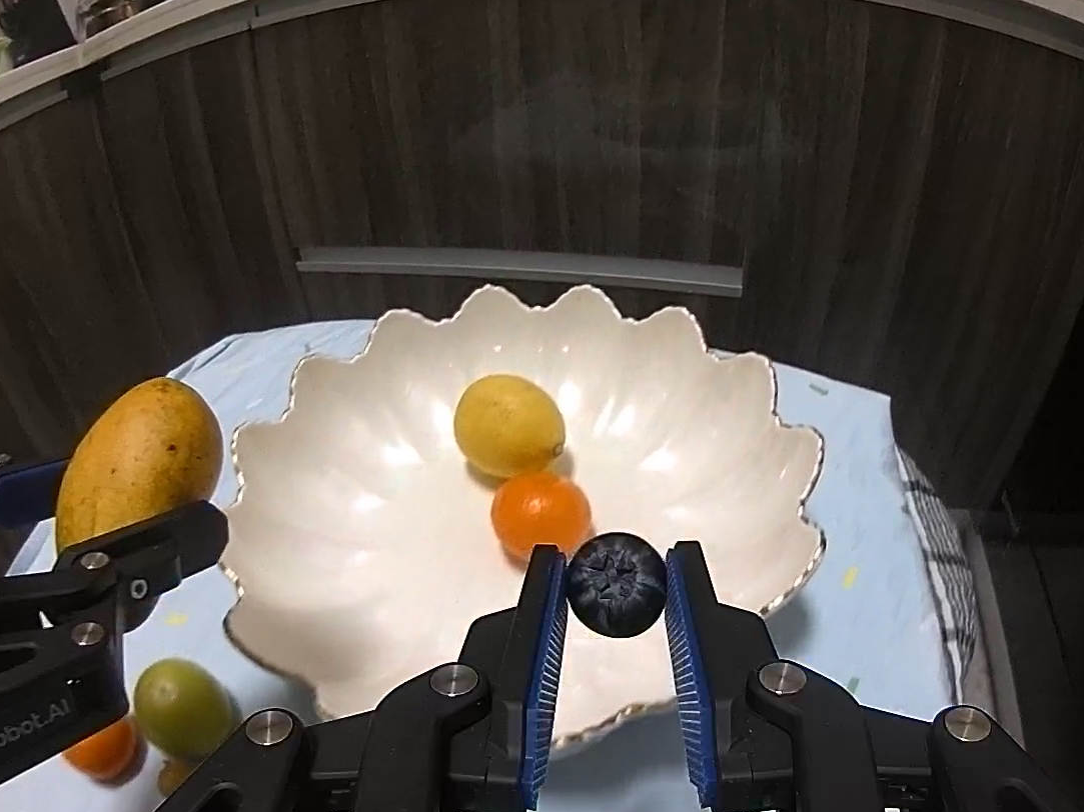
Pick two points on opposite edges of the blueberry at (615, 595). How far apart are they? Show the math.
True span ≈ 2.1 cm
Edges: (615, 532), (615, 638)
Span in the image = 638 − 532 = 106 px
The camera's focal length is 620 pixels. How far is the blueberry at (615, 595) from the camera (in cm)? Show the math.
Distance from the camera = focal length × true span / span in the image = 620 × 2.1 / 106 = 12.3 cm
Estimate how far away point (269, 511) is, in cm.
27.0
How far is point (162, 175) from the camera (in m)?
0.690
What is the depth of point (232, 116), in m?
0.625
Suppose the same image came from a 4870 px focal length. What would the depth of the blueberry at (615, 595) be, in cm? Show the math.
Distance from the camera = focal length × true span / span in the image = 4870 × 2.1 / 106 = 96.5 cm
